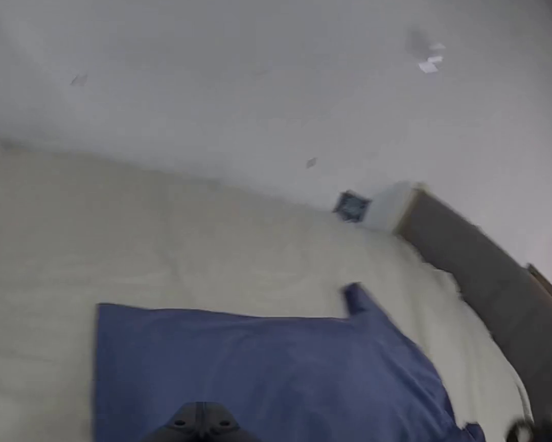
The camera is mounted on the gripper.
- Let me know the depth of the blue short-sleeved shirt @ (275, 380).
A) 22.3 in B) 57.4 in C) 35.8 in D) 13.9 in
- D) 13.9 in
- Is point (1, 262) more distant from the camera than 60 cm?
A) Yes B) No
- B) No
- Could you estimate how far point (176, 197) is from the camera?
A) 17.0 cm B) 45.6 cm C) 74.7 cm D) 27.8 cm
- C) 74.7 cm
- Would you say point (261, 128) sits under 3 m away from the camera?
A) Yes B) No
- A) Yes
